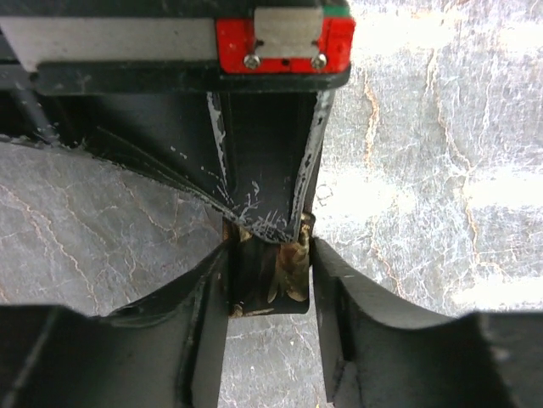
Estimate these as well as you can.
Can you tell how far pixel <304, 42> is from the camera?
The depth is 4.8cm.
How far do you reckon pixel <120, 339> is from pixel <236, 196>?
I'd say 6.8cm.
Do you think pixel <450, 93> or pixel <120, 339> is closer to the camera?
Pixel <120, 339>.
